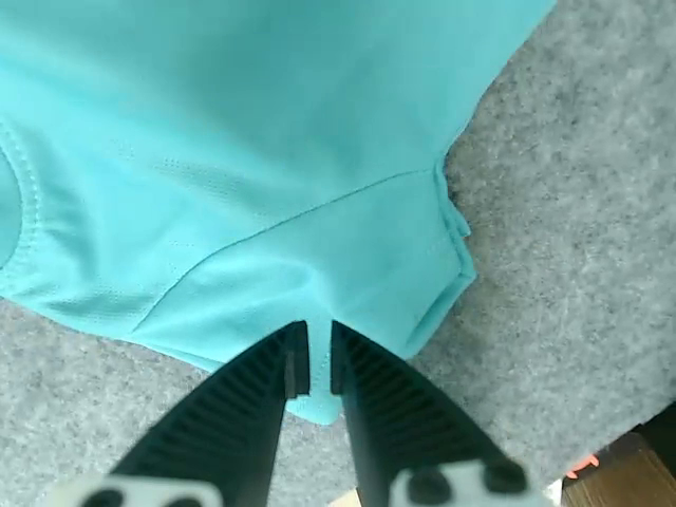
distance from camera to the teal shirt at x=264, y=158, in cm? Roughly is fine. roughly 17 cm
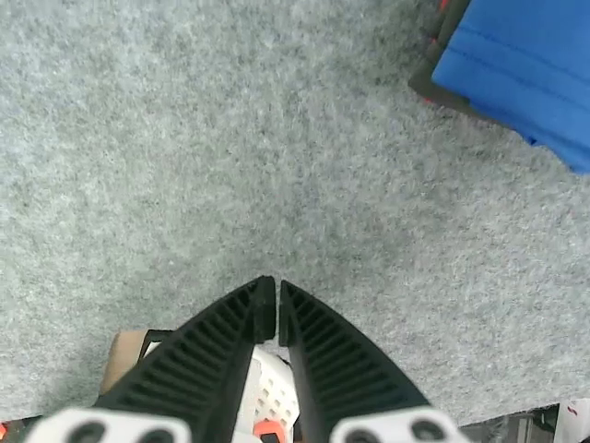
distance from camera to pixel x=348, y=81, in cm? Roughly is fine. roughly 18 cm
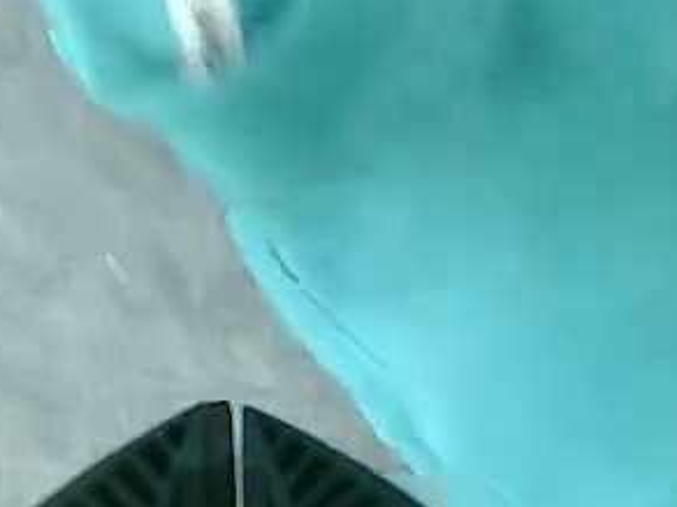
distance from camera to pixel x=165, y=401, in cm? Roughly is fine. roughly 18 cm
